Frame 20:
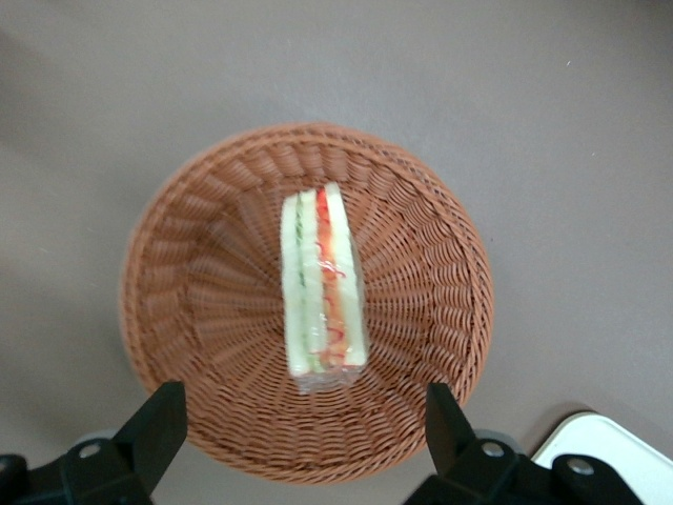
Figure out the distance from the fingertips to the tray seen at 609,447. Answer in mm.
approximately 381 mm
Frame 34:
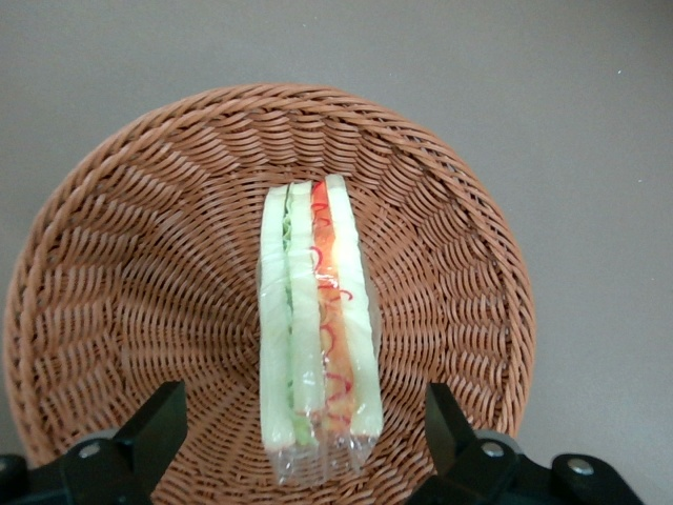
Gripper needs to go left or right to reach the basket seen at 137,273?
left
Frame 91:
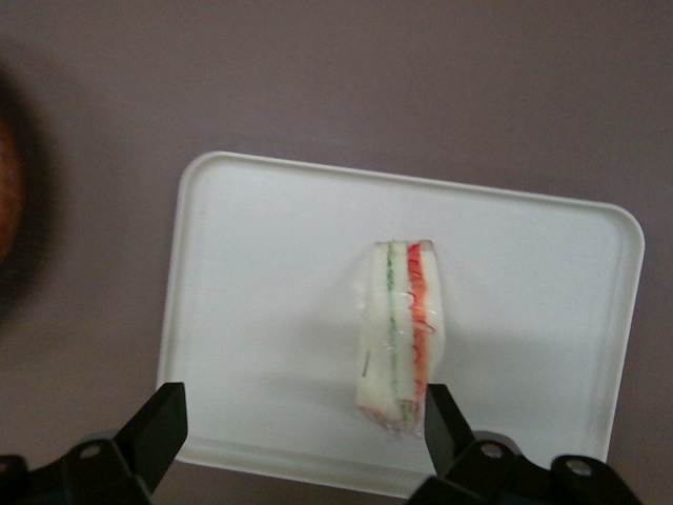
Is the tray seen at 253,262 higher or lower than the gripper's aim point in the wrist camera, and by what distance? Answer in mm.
18 mm up
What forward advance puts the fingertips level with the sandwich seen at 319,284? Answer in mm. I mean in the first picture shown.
approximately 108 mm
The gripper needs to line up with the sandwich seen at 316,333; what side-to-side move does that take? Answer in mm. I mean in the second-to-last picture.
3 mm to the right
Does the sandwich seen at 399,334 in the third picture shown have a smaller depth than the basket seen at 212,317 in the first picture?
yes
